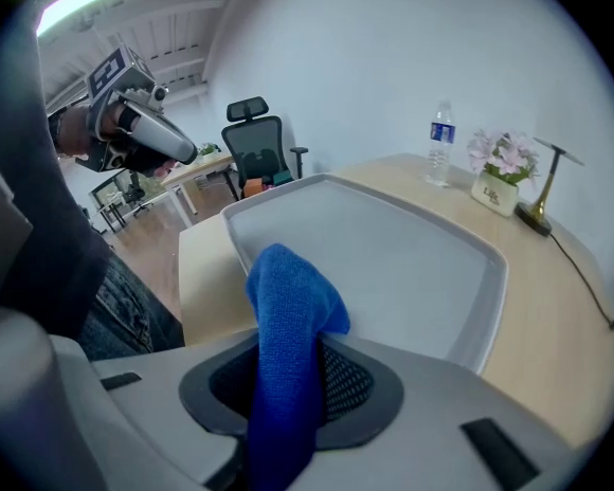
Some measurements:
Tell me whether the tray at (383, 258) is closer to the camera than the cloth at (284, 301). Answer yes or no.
No.

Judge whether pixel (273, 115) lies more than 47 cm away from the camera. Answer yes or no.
Yes.

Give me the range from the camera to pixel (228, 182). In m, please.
1.082

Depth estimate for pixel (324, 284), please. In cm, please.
11.3

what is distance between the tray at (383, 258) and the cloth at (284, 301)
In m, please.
0.134

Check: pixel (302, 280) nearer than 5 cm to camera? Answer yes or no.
No.

